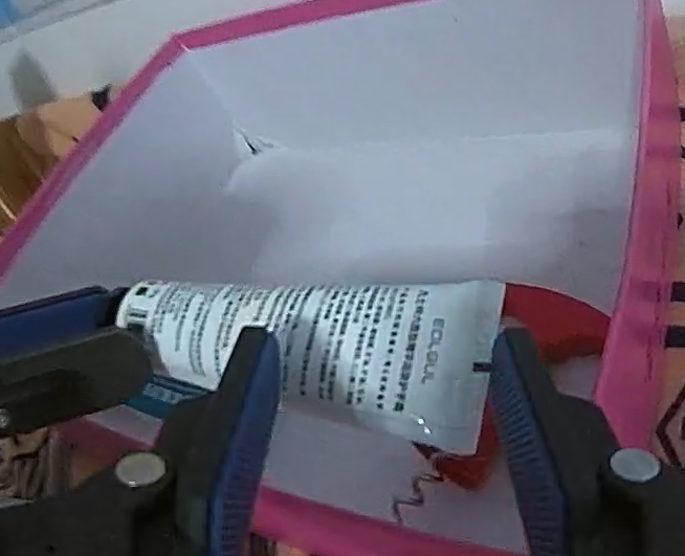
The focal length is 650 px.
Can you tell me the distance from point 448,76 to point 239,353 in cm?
25.1

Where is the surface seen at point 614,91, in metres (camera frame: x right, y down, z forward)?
(0.132, -0.088, 0.284)

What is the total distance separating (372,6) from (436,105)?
67 mm

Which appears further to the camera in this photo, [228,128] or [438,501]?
[228,128]

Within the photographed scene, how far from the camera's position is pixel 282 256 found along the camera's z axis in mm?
362

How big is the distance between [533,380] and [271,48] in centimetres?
30.3

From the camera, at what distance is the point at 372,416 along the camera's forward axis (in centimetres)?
13.1

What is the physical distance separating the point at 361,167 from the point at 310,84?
0.191 ft

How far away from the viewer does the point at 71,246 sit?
336 mm

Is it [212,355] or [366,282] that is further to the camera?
[366,282]

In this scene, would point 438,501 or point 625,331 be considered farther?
point 438,501

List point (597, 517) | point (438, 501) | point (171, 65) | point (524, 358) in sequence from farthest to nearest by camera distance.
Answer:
point (171, 65) → point (438, 501) → point (524, 358) → point (597, 517)

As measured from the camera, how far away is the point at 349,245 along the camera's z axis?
1.124 feet

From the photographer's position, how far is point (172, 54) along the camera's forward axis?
37.8 cm

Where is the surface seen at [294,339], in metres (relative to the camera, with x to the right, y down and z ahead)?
(-0.010, 0.013, 0.139)

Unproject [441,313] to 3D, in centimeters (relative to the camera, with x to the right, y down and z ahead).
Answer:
(2.0, 0.7, 12.8)

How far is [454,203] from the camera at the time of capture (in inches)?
12.91

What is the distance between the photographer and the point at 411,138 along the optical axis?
14.63 inches

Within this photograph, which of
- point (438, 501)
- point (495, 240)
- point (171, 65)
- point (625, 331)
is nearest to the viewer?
point (625, 331)

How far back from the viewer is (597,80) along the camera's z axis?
283 mm

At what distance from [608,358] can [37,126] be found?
640mm

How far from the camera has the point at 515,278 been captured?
281mm

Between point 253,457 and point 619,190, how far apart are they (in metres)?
0.24
